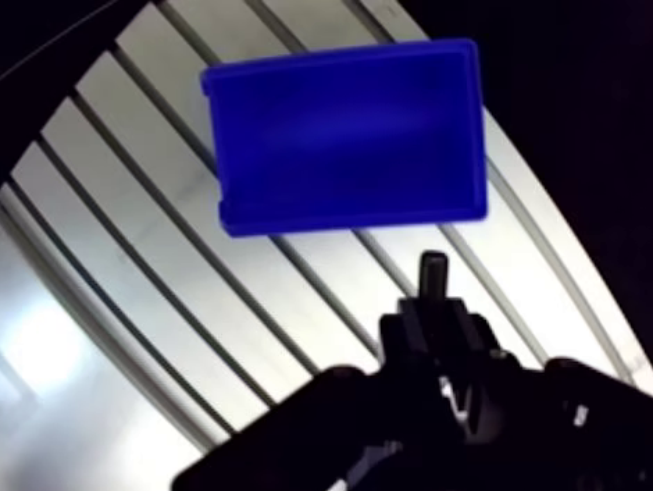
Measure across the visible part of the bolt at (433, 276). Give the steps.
Real size ~ 1.7 cm
Edges: (433, 251), (433, 299)
Apparent size = 299 - 251 = 48 px
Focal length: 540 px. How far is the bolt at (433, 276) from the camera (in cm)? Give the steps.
Distance from the camera = focal length * real size / apparent size = 540 * 1.7 / 48 = 19.1 cm
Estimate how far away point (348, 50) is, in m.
0.272
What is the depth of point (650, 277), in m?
1.309
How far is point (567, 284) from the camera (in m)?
0.383
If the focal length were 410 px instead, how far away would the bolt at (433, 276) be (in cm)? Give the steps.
Distance from the camera = focal length * real size / apparent size = 410 * 1.7 / 48 = 14.5 cm
